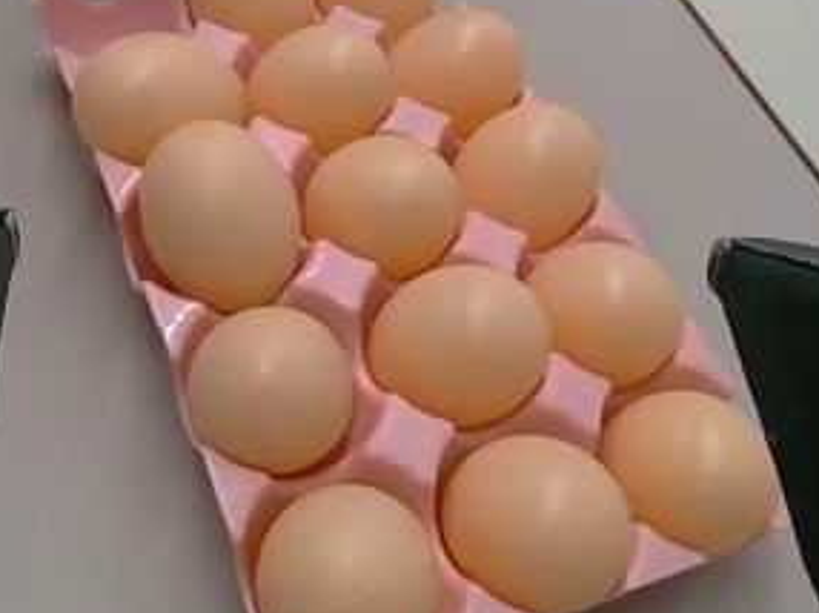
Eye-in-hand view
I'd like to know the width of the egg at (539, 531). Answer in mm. 42mm
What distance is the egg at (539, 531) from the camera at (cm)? 24.1cm
